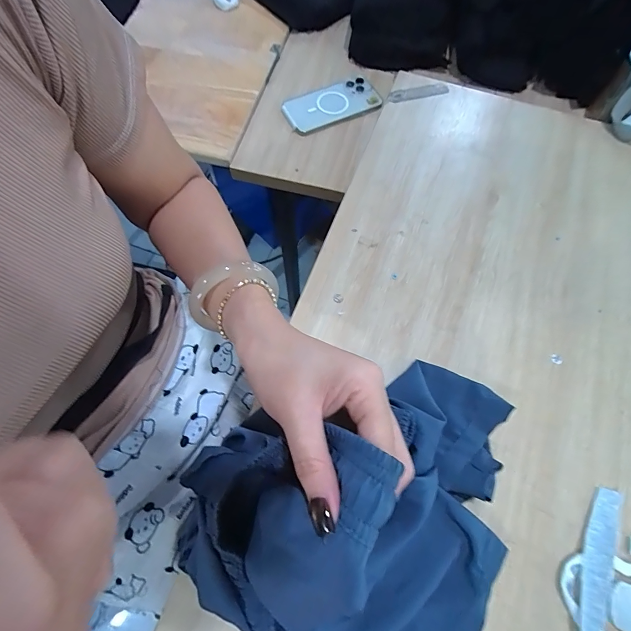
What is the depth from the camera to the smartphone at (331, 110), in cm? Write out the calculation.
Edge pixels: (287, 120), (375, 90)
Physical size across the line of sight: about 15.8 cm
Apparent size = sqrt((375 - 287)^2 + (120 - 90)^2) = 93 px
Focal length: about 360 px
Distance = focal length * physical size / apparent size = 360 * 15.8 / 93 = 61.2 cm
